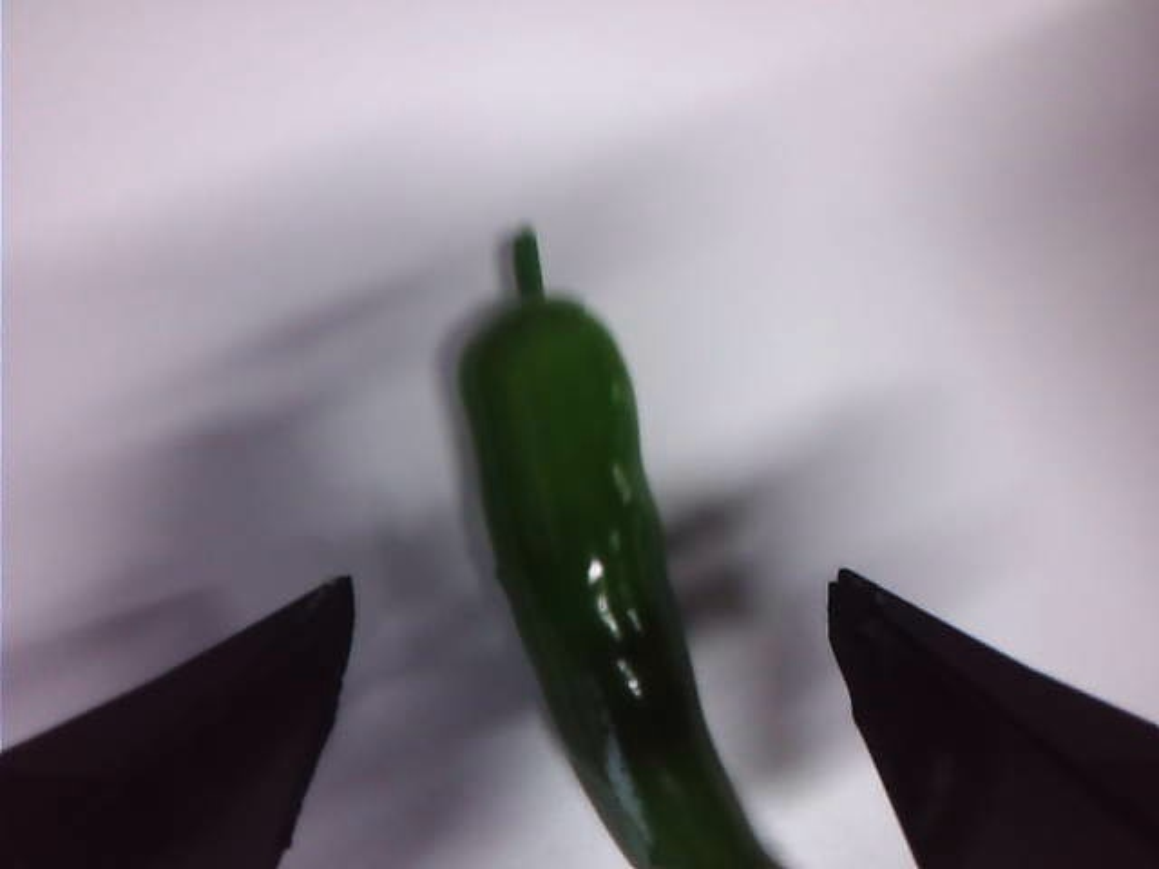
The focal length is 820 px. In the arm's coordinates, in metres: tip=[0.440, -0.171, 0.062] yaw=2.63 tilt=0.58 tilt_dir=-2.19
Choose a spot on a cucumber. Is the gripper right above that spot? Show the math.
Cucumber: pixel (582, 578)
Going straight down, the gripper lands at: (587, 603)
Gap right in the picture ≈ -0.001 m
Gap up in the picture ≈ 0.004 m
Picture right, in the arm's axes = (cos(yaw), sin(yaw)) = (cos(2.63), sin(2.63)) = (-0.872, 0.490)
Picture up, in the arm's axes = (-sin(yaw), cos(yaw)) = (-0.490, -0.872)
Move = gap right × picture right + gap up × picture up = -0.001 × (-0.872, 0.490) + 0.004 × (-0.490, -0.872) = (-0.001, -0.004) m
Goal = tip + move = (0.440, -0.171) + (-0.001, -0.004) = (0.439, -0.175) m
Length of the move = √((-0.001)² + (-0.004)²) = 0.004 m
Lined up (within 0.02 m)? 0.004 < 0.02, so yes
